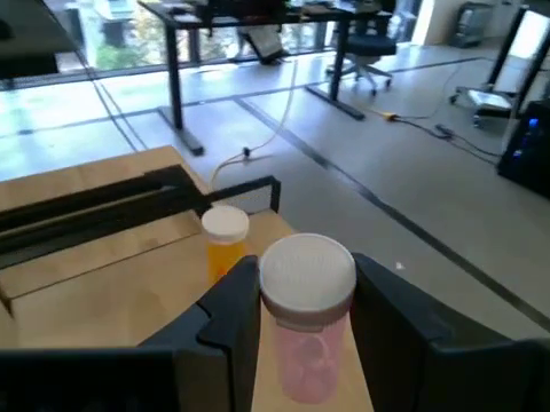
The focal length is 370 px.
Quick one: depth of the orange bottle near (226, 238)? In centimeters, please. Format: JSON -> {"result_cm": 20.4}
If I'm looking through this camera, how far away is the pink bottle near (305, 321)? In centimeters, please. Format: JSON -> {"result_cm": 8.7}
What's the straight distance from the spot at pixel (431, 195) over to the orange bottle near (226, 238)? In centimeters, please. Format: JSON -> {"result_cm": 219.5}
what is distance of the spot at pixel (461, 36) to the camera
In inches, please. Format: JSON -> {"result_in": 180.1}
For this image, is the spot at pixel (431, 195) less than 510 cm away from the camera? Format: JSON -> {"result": true}
